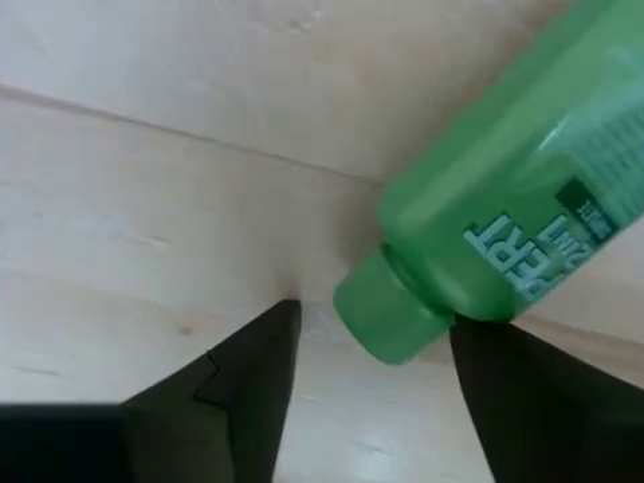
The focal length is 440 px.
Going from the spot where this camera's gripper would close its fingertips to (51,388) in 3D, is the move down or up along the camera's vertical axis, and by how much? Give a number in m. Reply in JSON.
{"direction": "down", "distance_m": 0.020}

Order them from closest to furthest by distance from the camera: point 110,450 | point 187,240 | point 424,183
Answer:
point 110,450
point 424,183
point 187,240

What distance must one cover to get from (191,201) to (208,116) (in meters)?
0.02

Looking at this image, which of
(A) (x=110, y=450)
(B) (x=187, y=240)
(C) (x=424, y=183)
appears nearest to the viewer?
(A) (x=110, y=450)

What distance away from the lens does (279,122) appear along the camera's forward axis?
3.57 inches

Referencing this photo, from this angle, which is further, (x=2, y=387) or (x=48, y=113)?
(x=2, y=387)

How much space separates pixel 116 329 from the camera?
109 mm

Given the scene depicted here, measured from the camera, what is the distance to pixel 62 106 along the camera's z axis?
0.09 m

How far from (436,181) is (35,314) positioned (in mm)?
100

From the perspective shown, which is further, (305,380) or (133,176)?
(305,380)

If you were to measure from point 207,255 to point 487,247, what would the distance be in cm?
6.2

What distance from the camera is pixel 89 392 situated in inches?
4.60

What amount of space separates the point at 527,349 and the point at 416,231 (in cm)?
2.9

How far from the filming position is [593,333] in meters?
0.11

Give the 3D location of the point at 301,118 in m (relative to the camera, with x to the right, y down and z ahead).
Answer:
(-0.004, -0.026, 0.090)

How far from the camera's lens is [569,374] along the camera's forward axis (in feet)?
0.22

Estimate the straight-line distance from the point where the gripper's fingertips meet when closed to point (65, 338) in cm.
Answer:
7.9

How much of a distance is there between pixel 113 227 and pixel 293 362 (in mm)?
51

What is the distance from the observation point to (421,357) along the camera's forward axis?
0.11m

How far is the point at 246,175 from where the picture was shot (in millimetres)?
95

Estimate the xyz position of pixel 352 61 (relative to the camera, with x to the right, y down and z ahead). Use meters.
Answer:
(0.006, -0.036, 0.086)

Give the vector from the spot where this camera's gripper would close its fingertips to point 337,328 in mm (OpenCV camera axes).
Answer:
(-9, 3, 1)

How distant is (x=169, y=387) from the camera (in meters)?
0.06

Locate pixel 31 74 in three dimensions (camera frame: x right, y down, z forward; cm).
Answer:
(-5.8, -3.3, 8.8)

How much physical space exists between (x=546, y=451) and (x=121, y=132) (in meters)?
0.10

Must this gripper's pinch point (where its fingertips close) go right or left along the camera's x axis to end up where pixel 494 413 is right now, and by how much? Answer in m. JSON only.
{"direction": "right", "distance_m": 0.019}

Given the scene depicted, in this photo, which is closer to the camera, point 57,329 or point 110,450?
point 110,450
